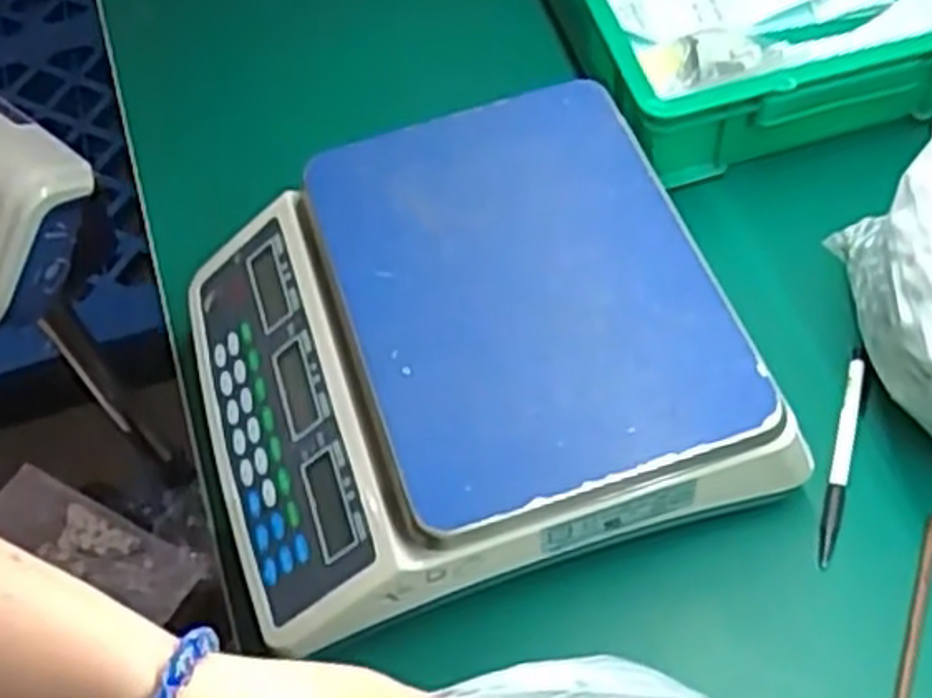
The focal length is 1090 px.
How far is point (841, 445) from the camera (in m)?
0.61
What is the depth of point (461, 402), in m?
0.54
